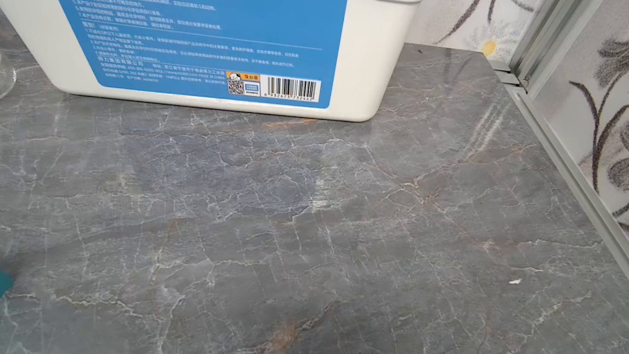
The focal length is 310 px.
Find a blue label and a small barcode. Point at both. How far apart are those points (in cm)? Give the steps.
Blue label: at (192, 19), depth ≈ 20.7 cm
Small barcode: at (295, 89), depth ≈ 25.0 cm
Difference across the image ≈ 7.1 cm
Depth difference = 25.0 - 20.7 = 4.3 cm
Distance = √(difference across the image² + depth difference²) = √(7.1² + 4.3²) = 8.3 cm
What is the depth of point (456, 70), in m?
0.374
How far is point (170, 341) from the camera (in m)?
0.163
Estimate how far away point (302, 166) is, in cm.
25.0
